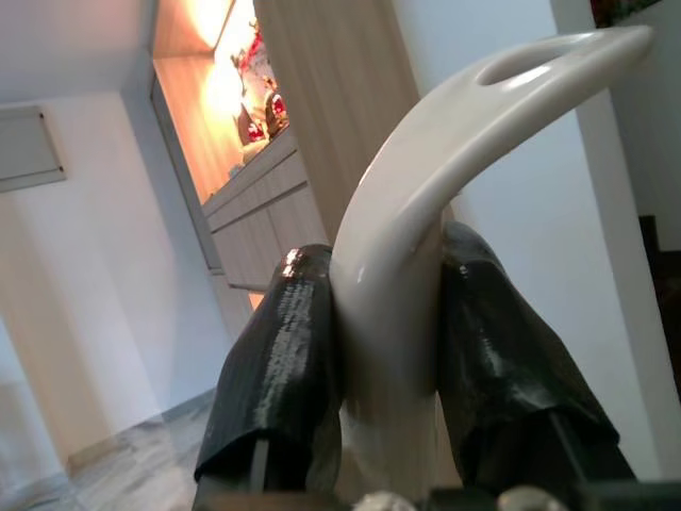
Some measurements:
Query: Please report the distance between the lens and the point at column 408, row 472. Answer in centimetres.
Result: roughly 8.9 cm
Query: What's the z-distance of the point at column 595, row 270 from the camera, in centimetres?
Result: roughly 99.2 cm
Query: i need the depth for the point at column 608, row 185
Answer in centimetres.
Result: roughly 93.6 cm
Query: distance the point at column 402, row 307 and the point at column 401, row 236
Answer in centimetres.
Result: roughly 1.2 cm
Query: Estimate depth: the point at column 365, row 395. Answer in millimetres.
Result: roughly 79 mm
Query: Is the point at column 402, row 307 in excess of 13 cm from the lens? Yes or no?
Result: no
